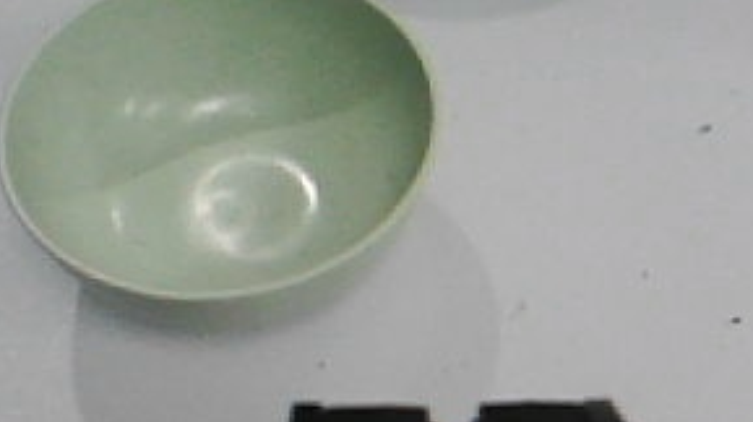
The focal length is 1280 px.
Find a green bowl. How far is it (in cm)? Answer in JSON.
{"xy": [214, 139], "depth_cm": 46.5}
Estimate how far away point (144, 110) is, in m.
0.466
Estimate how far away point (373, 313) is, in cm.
42.1
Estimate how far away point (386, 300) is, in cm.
42.4
